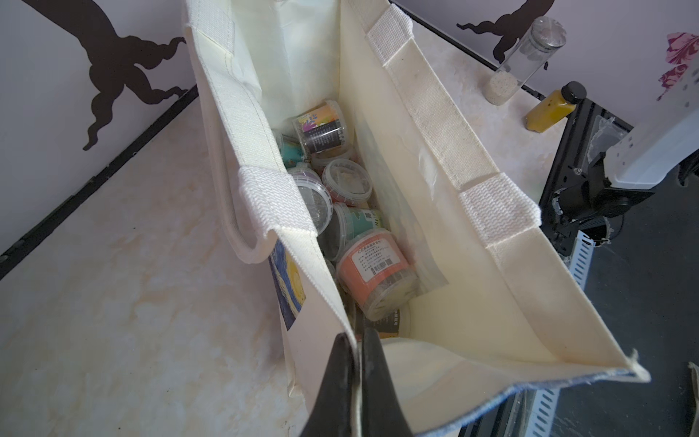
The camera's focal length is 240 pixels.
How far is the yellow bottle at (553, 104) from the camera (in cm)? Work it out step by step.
Actual size ~ 5.3 cm
Endpoints: (547, 96), (563, 117)
Size in pixels = sqrt((563 - 547)**2 + (117 - 96)**2) = 26 px
Depth = focal length * actual size / size in pixels = 240 * 5.3 / 26 = 48.9 cm
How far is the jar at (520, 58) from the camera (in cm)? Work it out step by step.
Actual size ~ 6.1 cm
Endpoints: (512, 50), (534, 72)
Size in pixels = sqrt((534 - 512)**2 + (72 - 50)**2) = 31 px
Depth = focal length * actual size / size in pixels = 240 * 6.1 / 31 = 47.2 cm
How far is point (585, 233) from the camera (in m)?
0.507
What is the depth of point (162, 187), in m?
0.422
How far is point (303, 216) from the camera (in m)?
0.129
